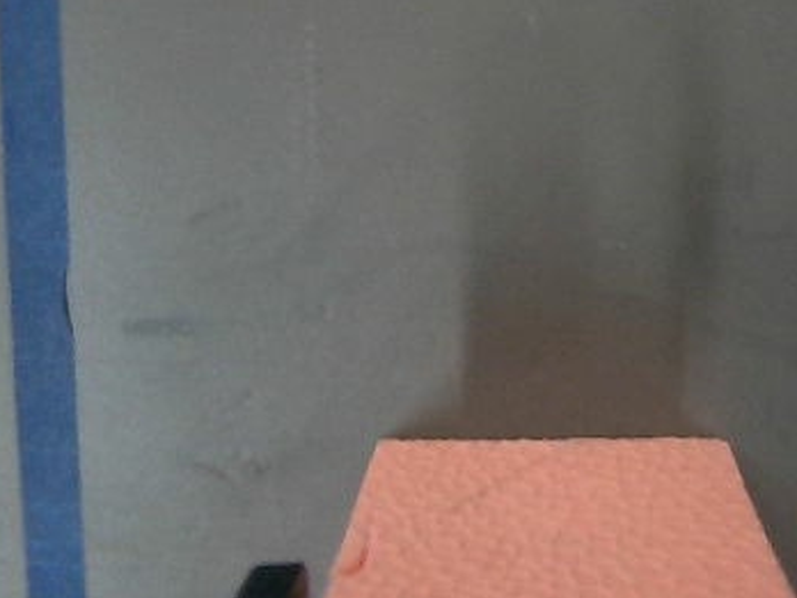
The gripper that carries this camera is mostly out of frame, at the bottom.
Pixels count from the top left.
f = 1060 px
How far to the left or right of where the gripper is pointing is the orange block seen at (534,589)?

13 mm to the left, roughly.

